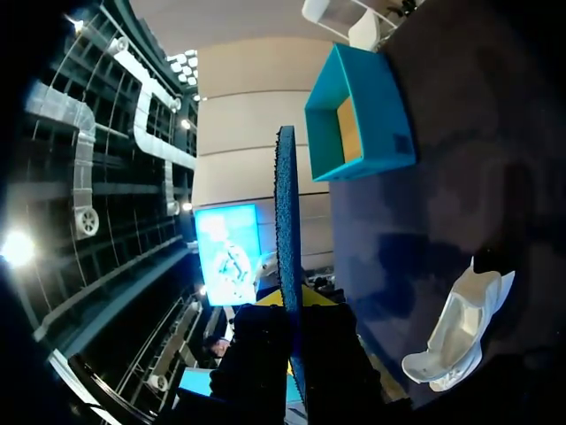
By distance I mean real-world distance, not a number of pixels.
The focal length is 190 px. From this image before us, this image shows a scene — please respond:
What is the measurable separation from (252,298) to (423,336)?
1.78 m

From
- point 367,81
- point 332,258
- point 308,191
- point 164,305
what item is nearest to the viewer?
point 367,81

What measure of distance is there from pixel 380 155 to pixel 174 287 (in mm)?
5999

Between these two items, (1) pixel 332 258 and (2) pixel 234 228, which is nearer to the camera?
(2) pixel 234 228

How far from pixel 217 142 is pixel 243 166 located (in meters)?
0.49

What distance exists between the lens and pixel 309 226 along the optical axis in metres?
2.08

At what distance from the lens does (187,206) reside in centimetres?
524.2

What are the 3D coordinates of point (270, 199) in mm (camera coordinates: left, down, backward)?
(265, -188, -1917)

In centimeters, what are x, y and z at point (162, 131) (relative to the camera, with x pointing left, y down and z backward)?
(379.1, -245.0, -386.7)

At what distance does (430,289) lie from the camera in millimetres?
304

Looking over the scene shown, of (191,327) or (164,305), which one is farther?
(191,327)

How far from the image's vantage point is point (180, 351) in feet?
11.31

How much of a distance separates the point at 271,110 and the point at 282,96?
0.27 metres

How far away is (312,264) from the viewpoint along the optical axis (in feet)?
7.54

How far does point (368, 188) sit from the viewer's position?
54.4 centimetres

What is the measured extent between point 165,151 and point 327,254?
4.71 metres

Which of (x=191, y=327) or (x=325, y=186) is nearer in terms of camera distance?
(x=325, y=186)

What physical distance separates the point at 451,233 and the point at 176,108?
6.37 meters

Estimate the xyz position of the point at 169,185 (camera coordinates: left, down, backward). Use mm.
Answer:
(3576, -913, -4343)

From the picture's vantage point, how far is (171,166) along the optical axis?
4.26 m

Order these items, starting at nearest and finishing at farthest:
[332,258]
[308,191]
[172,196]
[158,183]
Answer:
[308,191] < [332,258] < [158,183] < [172,196]

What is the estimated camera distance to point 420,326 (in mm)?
318

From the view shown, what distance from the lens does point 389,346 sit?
0.43 meters
